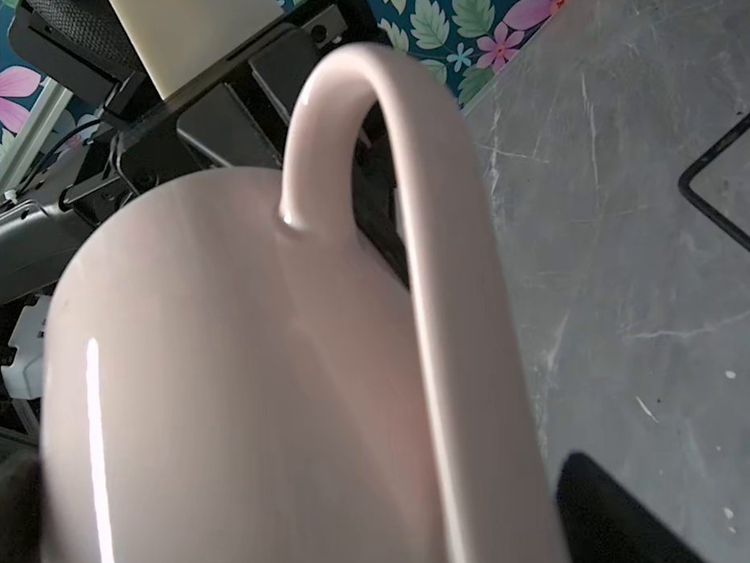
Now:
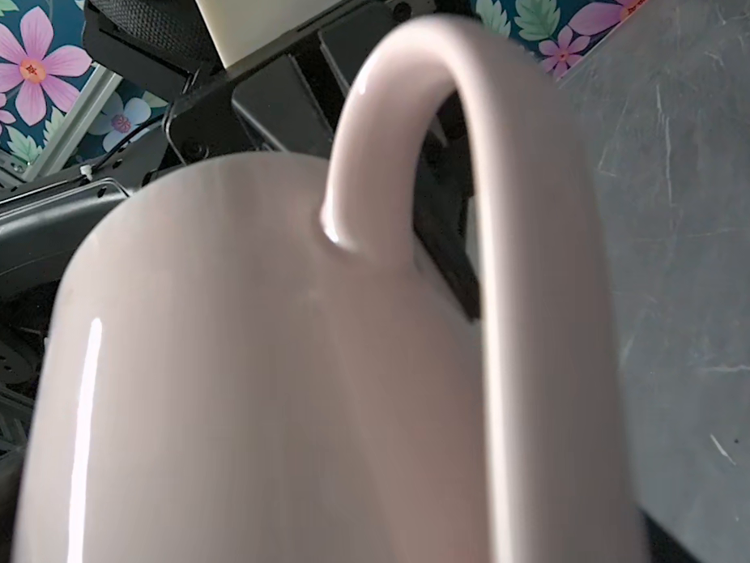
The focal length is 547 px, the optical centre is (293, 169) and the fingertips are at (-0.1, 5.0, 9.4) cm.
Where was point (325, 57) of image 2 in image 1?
[257, 81]
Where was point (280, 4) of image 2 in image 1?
[209, 37]
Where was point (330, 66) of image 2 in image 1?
[263, 89]
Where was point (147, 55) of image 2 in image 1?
[91, 67]
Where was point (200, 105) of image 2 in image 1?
[147, 137]
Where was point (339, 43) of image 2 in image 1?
[269, 68]
